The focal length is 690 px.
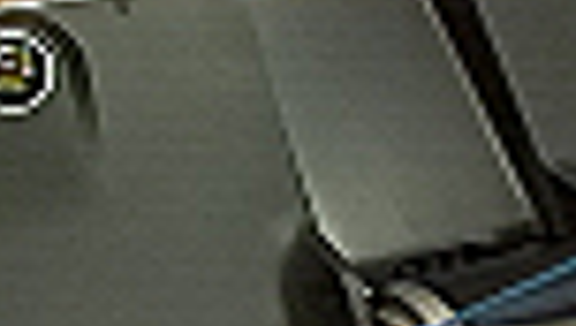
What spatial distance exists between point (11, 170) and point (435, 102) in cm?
32.5

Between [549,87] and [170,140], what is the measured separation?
30.6 cm

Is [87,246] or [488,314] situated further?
[87,246]

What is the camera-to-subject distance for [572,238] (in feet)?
1.536

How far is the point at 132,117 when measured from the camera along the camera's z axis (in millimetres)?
447

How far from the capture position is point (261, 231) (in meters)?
0.448

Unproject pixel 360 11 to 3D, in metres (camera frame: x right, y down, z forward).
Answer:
(0.058, -0.126, 0.569)

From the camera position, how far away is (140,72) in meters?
0.458

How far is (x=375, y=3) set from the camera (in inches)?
22.76

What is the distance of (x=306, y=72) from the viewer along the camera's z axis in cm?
53.5

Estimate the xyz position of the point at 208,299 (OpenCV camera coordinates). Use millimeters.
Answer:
(-50, 83, 426)

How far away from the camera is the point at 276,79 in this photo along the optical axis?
52.4 cm

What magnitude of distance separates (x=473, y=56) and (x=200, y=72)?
234 mm

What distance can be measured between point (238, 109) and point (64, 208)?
13.3 cm

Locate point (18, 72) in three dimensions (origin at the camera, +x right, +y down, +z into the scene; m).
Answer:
(-0.173, -0.058, 0.425)

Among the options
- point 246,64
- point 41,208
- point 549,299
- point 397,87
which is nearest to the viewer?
point 549,299

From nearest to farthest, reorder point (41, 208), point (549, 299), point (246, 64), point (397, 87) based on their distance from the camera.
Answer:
1. point (549, 299)
2. point (41, 208)
3. point (246, 64)
4. point (397, 87)

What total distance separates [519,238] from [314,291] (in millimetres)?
177

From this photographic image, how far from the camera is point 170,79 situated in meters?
0.462

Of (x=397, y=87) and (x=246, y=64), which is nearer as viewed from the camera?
(x=246, y=64)

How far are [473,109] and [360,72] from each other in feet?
0.315

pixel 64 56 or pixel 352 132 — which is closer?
pixel 64 56

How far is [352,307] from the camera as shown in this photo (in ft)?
1.419
